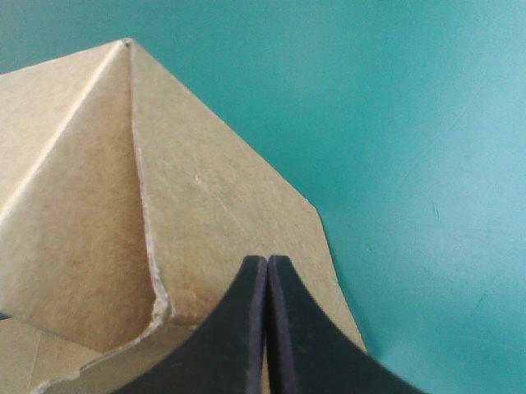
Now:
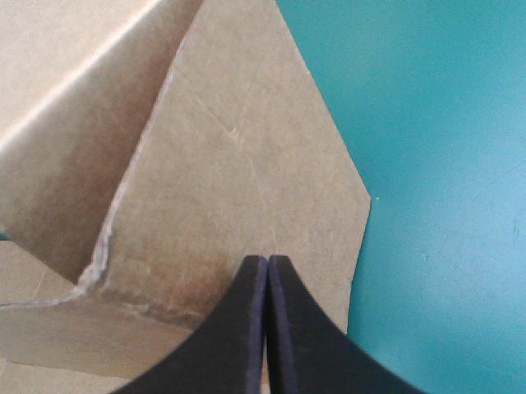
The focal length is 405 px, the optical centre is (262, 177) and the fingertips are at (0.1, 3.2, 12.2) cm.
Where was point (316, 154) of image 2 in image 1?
[260, 183]
